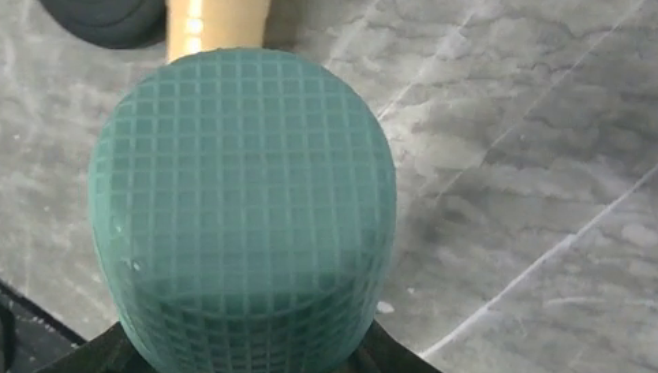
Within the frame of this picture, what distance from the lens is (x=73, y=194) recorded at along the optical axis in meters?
0.32

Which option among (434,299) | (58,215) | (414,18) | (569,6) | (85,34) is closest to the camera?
(569,6)

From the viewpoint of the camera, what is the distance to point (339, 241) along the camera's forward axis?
7.4 cm

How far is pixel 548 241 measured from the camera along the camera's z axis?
20.9 cm

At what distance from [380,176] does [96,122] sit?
0.833ft

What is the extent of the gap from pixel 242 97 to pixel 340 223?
2.2 cm

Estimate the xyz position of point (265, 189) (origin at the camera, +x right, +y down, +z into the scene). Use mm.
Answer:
(-8, 0, 74)

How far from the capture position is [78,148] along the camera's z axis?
30.9 centimetres

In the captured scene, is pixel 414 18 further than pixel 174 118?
Yes

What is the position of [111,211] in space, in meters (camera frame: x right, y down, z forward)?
(-0.027, 0.003, 0.071)

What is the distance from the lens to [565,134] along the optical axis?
19.7 cm

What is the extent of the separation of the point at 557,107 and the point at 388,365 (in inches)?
5.19

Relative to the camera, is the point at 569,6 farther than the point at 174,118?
Yes

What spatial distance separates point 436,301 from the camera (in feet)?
0.78

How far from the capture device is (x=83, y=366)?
8.8 centimetres

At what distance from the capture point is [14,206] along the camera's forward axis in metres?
0.35

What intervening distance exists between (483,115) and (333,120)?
137mm

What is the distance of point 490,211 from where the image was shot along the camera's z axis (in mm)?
215

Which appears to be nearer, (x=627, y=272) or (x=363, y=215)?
(x=363, y=215)

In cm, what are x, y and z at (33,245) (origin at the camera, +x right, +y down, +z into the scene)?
(-18.7, 3.7, 35.7)

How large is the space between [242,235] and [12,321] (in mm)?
397

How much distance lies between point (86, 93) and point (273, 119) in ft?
0.81

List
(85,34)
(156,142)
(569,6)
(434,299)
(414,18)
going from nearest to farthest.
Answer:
(156,142)
(569,6)
(414,18)
(434,299)
(85,34)
